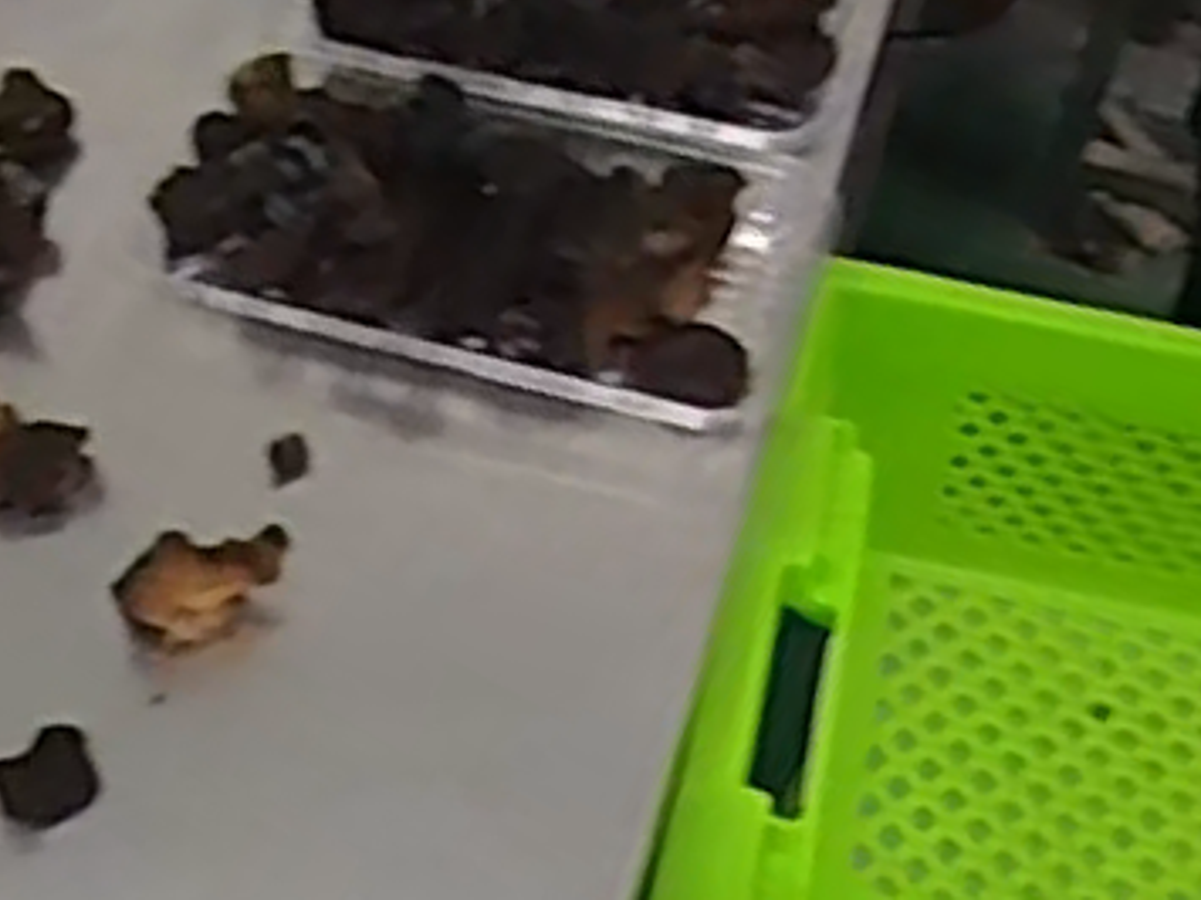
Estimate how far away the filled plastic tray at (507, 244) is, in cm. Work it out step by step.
Edge pixels: (164, 173), (763, 330)
Physical size ~ 22.0 cm
Size in pixels = sqrt((763 - 164)**2 + (330 - 173)**2) = 619 px
Focal length ~ 1930 px
Distance = focal length * physical size / size in pixels = 1930 * 22.0 / 619 = 68.6 cm
